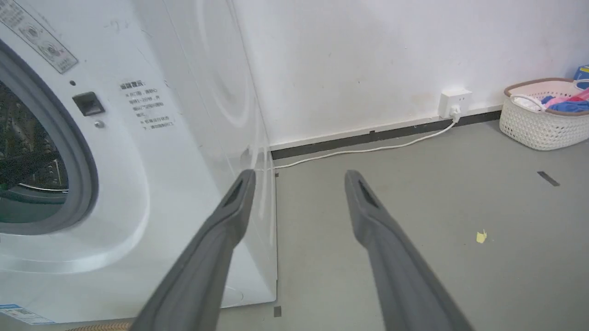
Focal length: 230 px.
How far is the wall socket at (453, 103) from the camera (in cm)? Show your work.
Real size ≈ 11.0 cm
Endpoints: (439, 103), (470, 103)
Size in the image = 470 − 439 = 31 px
Depth = focal length × real size ÷ size in the image = 230 × 11.0 ÷ 31 = 81.6 cm
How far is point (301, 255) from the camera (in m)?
0.570
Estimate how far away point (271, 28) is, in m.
0.644
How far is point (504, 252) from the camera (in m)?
0.485
